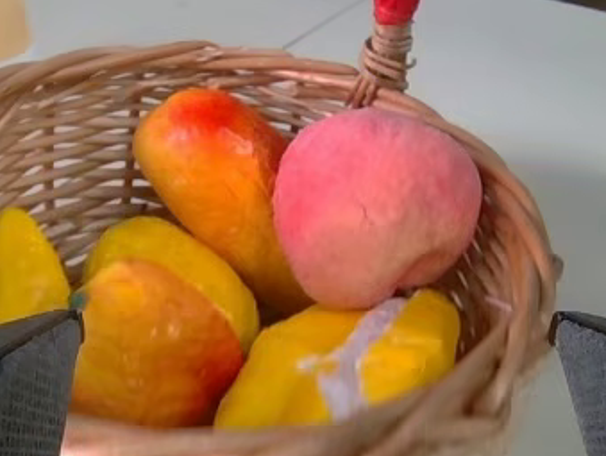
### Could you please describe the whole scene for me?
A woven wicker basket holds several yellow and orange-red mango-like fruits and a pink peach-like fruit. It rests on a pale surface, and dark gripper fingers show at the left and right edges of the photo.

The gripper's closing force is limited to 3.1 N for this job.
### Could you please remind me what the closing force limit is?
3.1 N

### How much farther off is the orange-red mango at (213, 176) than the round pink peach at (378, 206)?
4.1 cm

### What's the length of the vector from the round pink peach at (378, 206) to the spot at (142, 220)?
9.7 cm

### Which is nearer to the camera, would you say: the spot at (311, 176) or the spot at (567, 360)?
the spot at (567, 360)

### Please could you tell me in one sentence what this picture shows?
It shows a close view of a wicker basket filled with yellow, orange-red and pink fruit, with gripper fingers at the sides.

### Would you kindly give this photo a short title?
Fruit in a Wicker Basket

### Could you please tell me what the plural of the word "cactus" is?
The plural of "cactus" is "cacti" or "cactuses".

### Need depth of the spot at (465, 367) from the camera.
14.9 cm

